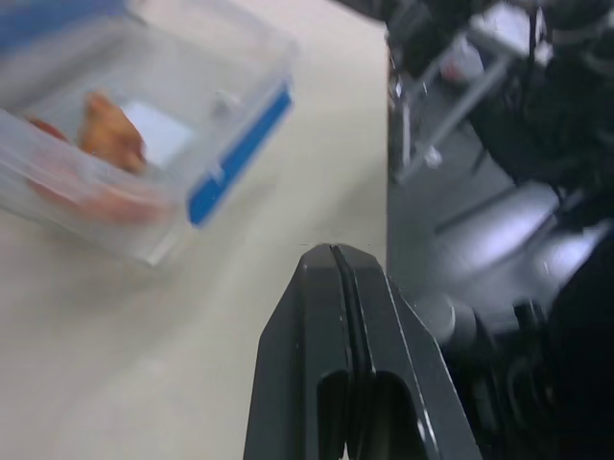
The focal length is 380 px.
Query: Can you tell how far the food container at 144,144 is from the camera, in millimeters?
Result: Around 255 millimeters
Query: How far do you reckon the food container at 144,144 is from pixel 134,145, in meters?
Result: Around 0.008 meters
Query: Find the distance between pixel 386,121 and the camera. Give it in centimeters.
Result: Around 39.4 centimeters
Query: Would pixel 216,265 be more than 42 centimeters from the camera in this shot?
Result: Nope
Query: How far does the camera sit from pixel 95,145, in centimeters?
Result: Around 23.2 centimeters
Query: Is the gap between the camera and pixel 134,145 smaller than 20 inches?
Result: Yep
